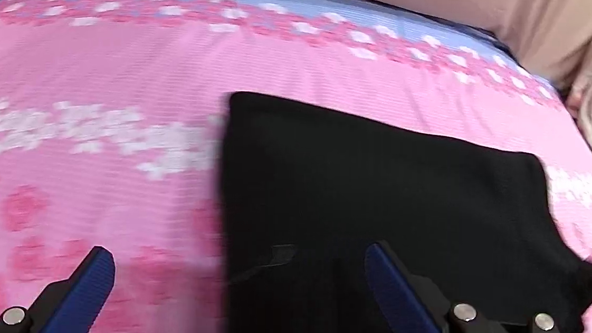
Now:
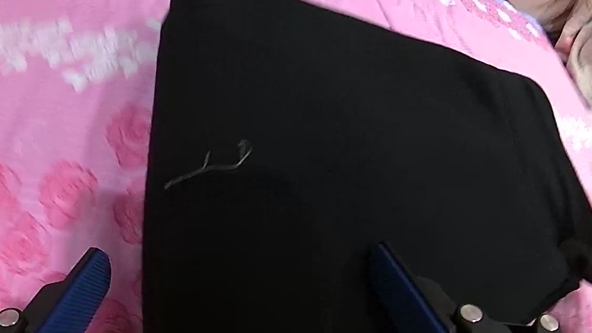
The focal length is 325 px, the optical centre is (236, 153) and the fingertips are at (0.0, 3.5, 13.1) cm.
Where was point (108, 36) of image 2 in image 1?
[176, 132]
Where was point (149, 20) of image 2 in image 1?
[211, 117]
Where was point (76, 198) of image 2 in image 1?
[165, 279]
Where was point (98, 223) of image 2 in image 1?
[186, 300]
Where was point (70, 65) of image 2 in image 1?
[143, 154]
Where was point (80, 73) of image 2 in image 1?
[153, 164]
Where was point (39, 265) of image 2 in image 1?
out of view
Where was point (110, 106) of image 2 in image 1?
[186, 199]
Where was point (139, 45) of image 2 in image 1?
[205, 142]
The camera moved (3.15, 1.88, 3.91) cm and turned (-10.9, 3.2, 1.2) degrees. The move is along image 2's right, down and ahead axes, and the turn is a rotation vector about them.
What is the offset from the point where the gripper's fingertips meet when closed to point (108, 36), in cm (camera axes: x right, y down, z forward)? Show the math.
Match in image 1: (176, 132)
Lens distortion: too large to triangulate
Depth ≈ 22.3 cm
Right of the camera ≈ -9.8 cm
Down from the camera ≈ -8.9 cm
Offset = (right, down, depth) − fingertips = (-9.8, -8.9, 22.3) − (0.0, 3.5, 13.1) = (-9.8, -12.4, 9.2) cm
Between the fingers? no
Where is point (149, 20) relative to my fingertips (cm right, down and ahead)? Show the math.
Match in image 1: (211, 117)
Lens distortion: too large to triangulate
Depth ≈ 23.6 cm
Right of the camera ≈ -6.9 cm
Down from the camera ≈ -10.5 cm
Offset = (right, down, depth) − fingertips = (-6.9, -10.5, 23.6) − (0.0, 3.5, 13.1) = (-6.9, -14.0, 10.5) cm
Between the fingers? no
